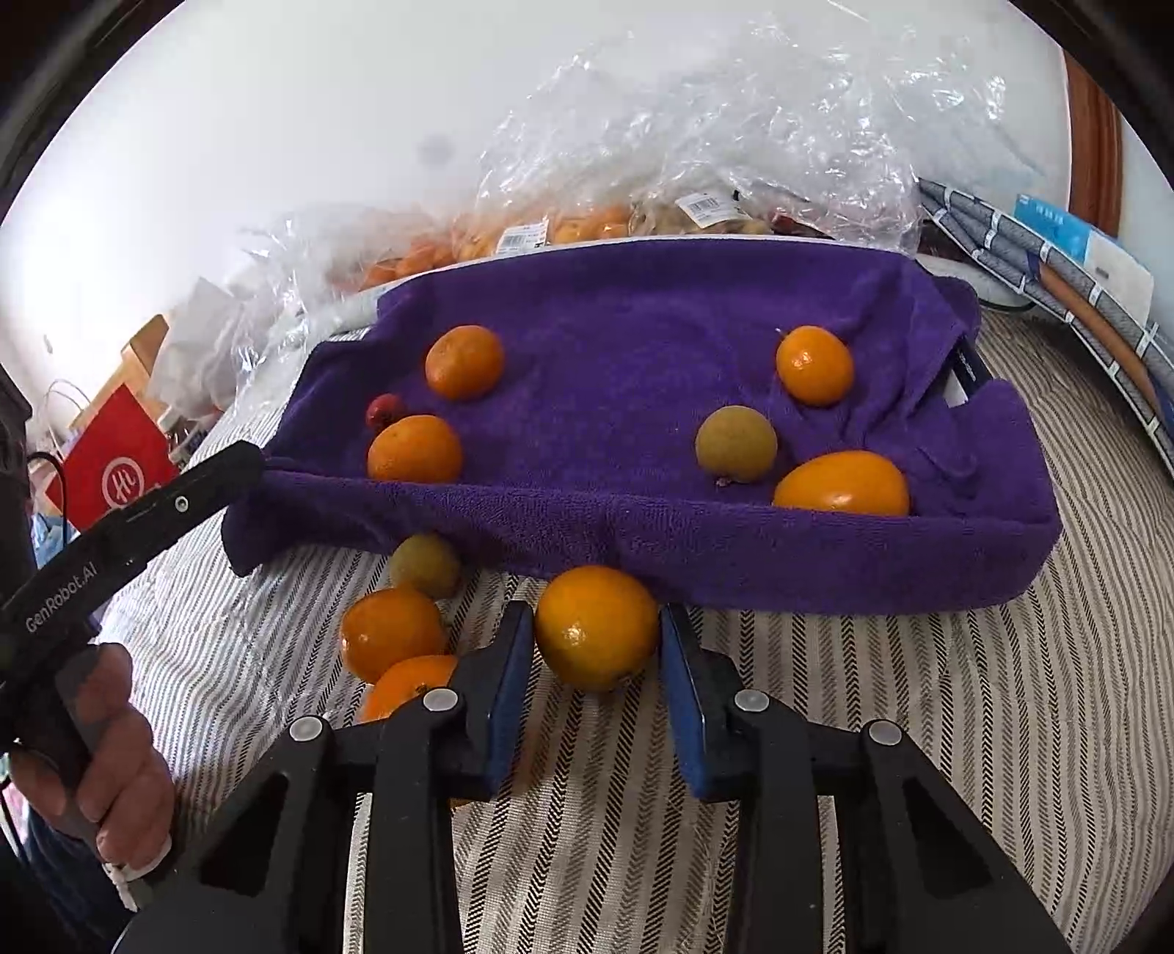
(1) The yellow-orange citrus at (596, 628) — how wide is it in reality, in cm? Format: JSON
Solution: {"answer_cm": 3.2}
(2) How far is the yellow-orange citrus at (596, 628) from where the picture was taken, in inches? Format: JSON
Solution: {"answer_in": 4.2}
